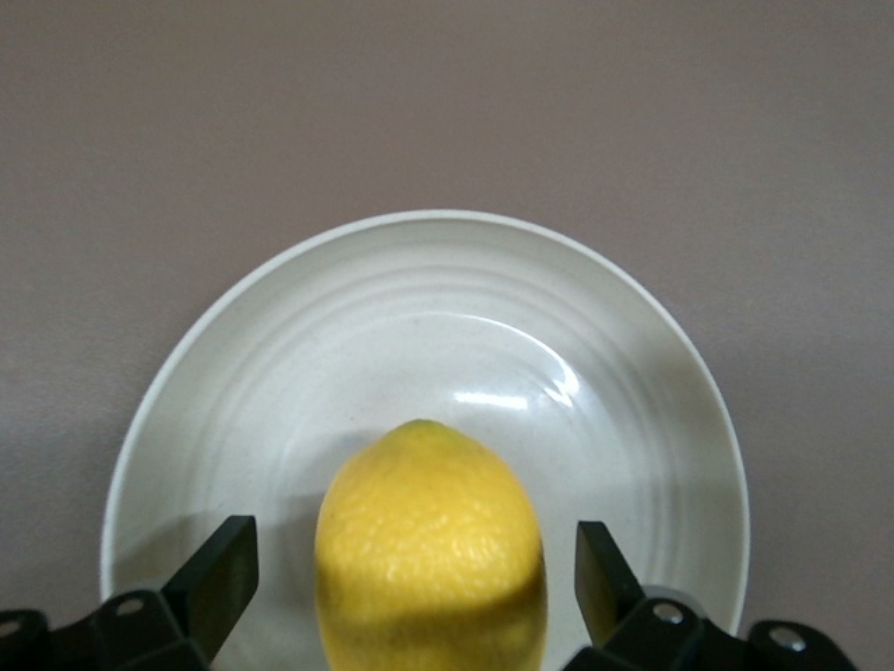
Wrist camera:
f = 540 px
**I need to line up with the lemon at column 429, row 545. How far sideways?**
Right 6 millimeters.

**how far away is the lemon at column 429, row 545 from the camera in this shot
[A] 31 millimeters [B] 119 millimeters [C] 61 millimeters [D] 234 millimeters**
B

